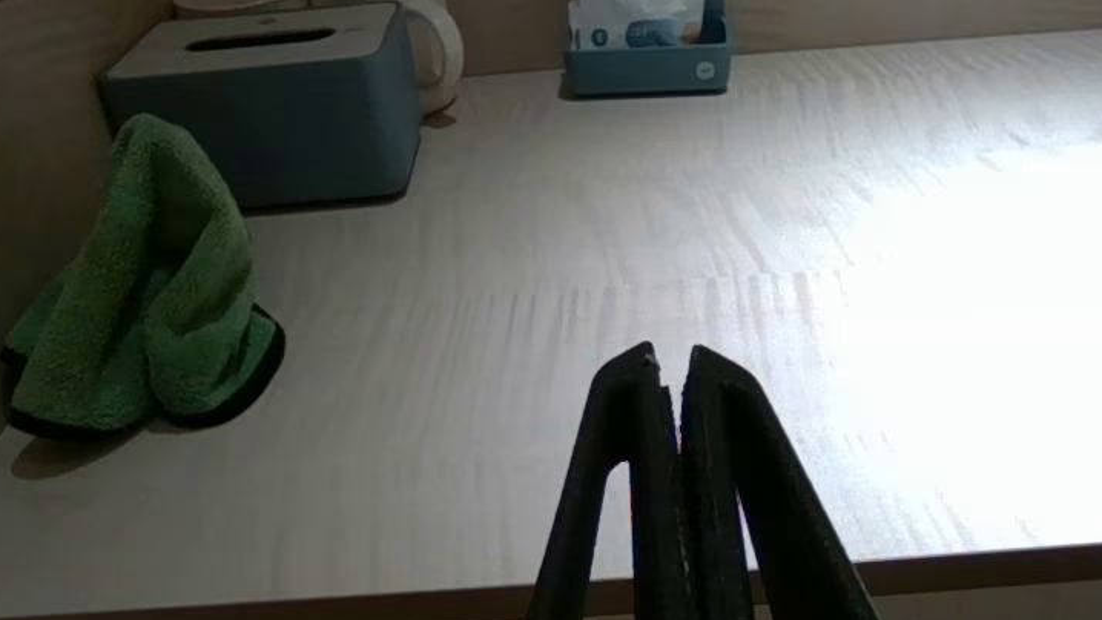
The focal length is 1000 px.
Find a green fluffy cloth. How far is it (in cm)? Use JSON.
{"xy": [145, 338], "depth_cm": 43.7}
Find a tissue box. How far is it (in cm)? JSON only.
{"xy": [289, 92], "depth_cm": 55.3}
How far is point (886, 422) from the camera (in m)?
0.411
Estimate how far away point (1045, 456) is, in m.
0.389
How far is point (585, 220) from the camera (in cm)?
56.9
